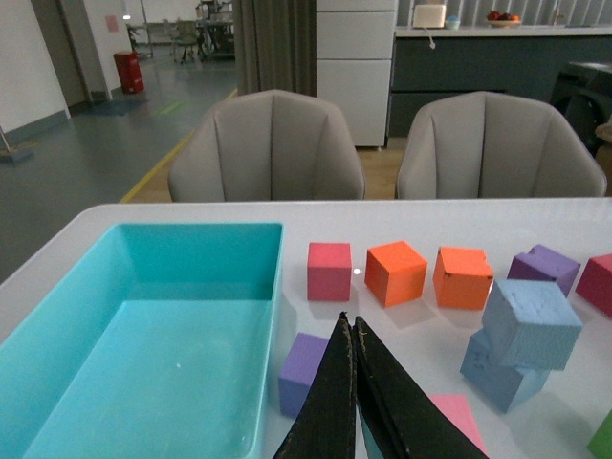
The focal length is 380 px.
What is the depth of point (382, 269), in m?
0.50
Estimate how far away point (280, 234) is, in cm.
52.3
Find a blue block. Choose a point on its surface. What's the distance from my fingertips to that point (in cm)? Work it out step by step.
Where the fingertips would meet: pixel (339, 315), depth ≈ 10.2 cm
Blue block: pixel (532, 325), depth ≈ 32.8 cm
Forward = object depth - fingertip depth = 32.8 - 10.2 = 22.6 cm
Right of the fingertips ≈ 18.8 cm
Down from the fingertips ≈ 5.7 cm
Distance = √(forward² + right² + down²) = √(22.6² + 18.8² + 5.7²) = 29.9 cm
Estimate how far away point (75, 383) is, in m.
0.42
